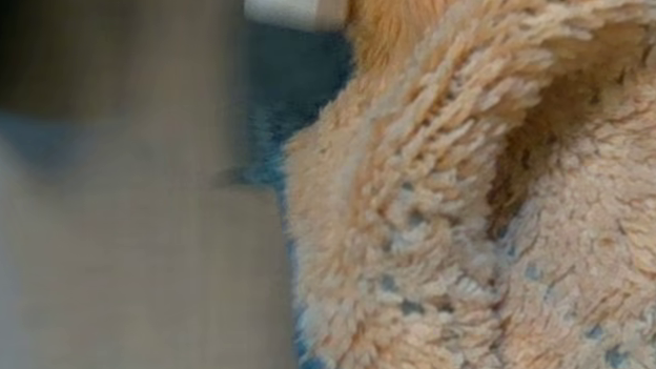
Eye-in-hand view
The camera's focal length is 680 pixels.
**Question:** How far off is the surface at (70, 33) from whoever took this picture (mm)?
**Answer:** About 234 mm

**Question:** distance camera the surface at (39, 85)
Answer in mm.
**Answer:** About 249 mm

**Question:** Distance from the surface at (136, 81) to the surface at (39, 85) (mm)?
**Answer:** About 41 mm

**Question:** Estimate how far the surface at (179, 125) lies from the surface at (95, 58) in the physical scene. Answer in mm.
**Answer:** About 34 mm

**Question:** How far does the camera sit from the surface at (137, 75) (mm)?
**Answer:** About 229 mm

